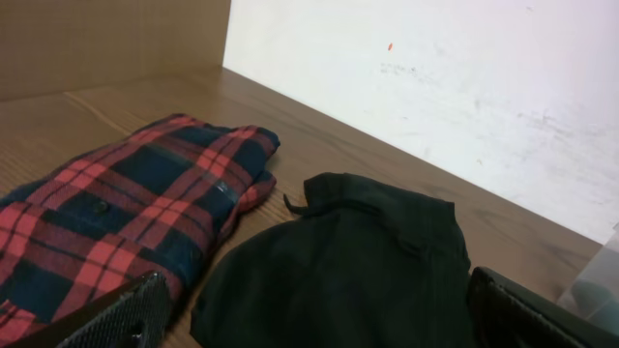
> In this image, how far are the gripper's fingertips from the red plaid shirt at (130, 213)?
around 199 millimeters
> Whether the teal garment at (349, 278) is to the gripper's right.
yep
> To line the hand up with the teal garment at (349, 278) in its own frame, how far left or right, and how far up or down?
right: 31 millimeters / down: 113 millimeters
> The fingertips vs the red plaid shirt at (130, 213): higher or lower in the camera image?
lower
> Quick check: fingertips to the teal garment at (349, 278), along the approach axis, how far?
around 118 millimeters
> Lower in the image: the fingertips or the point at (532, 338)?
the point at (532, 338)
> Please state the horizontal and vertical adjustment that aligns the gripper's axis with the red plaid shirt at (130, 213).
left: 138 millimeters / down: 59 millimeters
